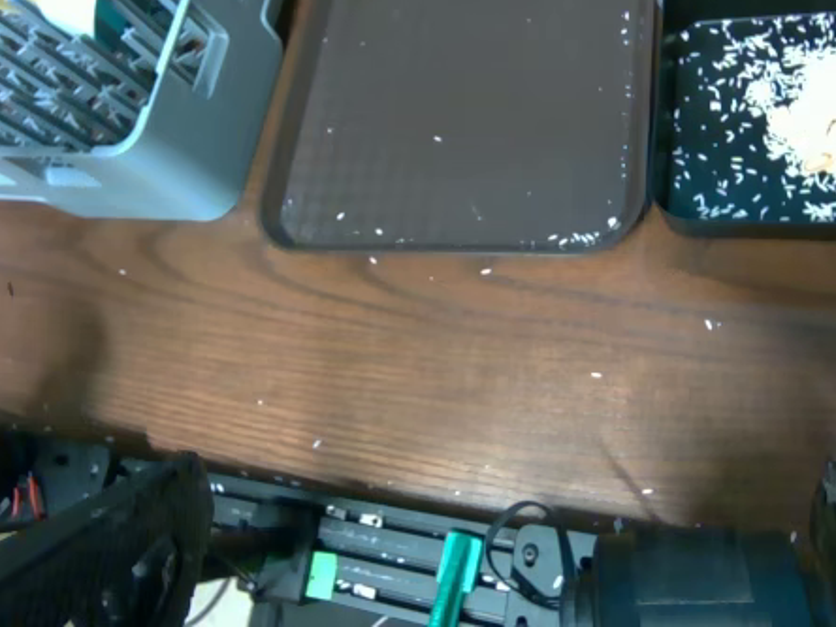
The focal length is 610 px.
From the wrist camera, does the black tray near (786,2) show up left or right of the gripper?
Hmm, right.
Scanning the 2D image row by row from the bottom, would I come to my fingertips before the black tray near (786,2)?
Yes.
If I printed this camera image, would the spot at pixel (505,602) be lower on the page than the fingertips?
Yes.
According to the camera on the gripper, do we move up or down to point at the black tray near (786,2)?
Move up in the image.
